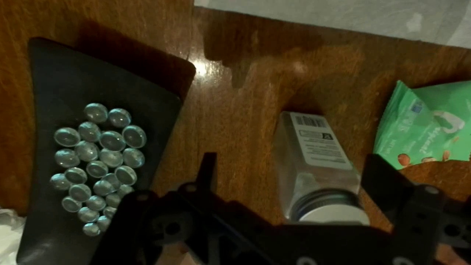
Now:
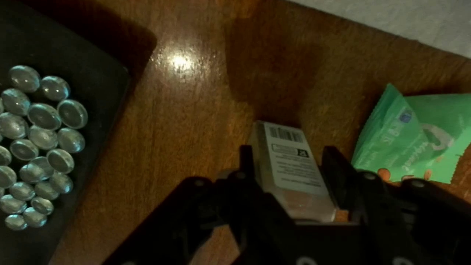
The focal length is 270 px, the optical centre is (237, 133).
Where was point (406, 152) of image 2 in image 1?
[421, 138]
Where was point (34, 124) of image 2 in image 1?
[104, 148]
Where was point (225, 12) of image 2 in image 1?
[250, 39]
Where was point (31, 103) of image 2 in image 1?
[102, 131]
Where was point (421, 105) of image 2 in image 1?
[431, 95]
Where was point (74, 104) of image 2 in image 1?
[135, 128]
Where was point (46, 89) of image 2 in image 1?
[113, 120]
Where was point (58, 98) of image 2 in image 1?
[122, 125]
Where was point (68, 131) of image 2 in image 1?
[131, 150]
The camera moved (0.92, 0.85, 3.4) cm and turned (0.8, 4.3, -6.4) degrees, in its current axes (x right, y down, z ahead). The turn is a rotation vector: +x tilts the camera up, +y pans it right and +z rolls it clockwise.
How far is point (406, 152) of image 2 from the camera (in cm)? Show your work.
Same point in image 1: (421, 138)
Lens distortion: small
Corrected for the turn = (421, 138) rotated by (-0.8, -4.3, 6.4) degrees = (391, 160)
Disparity in x = 391 - 406 = -15 px
Pixels from centre = 391 - 237 = 154 px
Depth = (focal length * move right - pixels from centre * move ahead) / disparity = (270 * 0.92 - 154 * 3.4) / (-15) = (248.4 - 523.6) / (-15) = -275.2 / (-15) = 18.3 cm
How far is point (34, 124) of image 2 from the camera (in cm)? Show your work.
Same point in image 1: (104, 148)
Lens distortion: small
Corrected for the turn = (104, 148) rotated by (-0.8, -4.3, 6.4) degrees = (77, 136)
Disparity in x = 77 - 34 = 43 px
Pixels from centre = 77 - 237 = -160 px
Depth = (focal length * move right - pixels from centre * move ahead) / disparity = (270 * 0.92 - (-160) * 3.4) / 43 = (248.4 - (-544)) / 43 = 792.4 / 43 = 18.4 cm
